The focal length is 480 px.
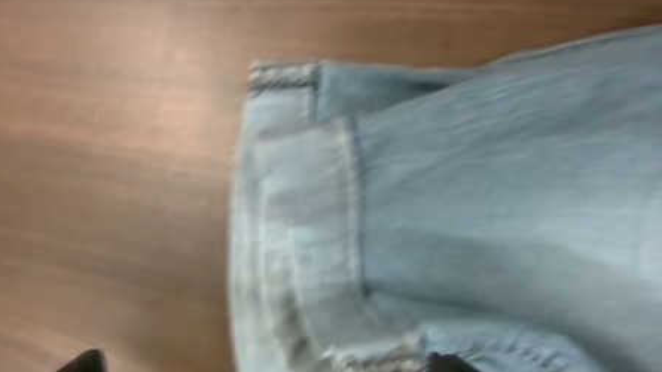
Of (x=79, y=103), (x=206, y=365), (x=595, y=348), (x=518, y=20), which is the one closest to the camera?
(x=595, y=348)

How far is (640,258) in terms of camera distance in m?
0.227

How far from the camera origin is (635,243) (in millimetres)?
227

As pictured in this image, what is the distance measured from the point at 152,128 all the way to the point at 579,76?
0.790 feet

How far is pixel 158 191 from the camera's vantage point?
0.992 feet

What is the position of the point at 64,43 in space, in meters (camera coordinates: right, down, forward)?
(-0.188, -0.101, 0.323)

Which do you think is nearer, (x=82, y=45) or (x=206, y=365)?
(x=206, y=365)

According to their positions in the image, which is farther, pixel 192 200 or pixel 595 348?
pixel 192 200

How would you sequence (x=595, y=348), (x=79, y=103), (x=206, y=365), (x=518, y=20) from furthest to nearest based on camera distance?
(x=79, y=103), (x=206, y=365), (x=518, y=20), (x=595, y=348)

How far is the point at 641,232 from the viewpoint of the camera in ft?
0.745

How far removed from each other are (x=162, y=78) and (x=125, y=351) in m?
0.183

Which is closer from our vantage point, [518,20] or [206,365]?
[518,20]

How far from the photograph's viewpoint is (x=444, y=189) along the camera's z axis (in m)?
0.242

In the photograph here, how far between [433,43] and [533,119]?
0.065m

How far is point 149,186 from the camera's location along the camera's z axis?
0.304m

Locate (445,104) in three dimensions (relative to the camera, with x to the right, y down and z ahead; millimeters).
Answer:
(54, -39, 241)

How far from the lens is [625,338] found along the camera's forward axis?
0.743 feet

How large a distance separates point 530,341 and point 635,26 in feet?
0.512

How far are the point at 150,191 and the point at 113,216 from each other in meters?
0.034

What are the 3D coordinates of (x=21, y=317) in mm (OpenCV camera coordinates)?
(-227, 97, 327)

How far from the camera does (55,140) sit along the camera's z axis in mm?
323

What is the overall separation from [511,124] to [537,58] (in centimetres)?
3.6

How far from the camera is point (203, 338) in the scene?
0.959ft
